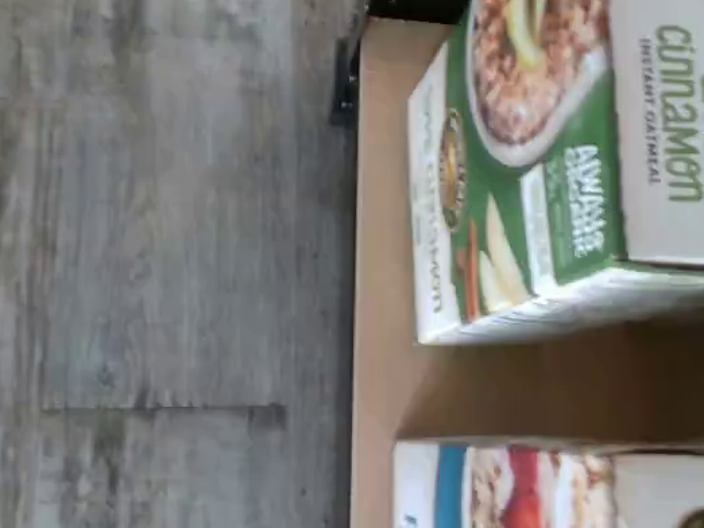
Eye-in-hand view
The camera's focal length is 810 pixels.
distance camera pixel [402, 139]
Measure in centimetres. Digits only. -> 41.7
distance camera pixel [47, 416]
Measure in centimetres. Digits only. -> 44.4
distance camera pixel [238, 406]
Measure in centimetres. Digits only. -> 45.8
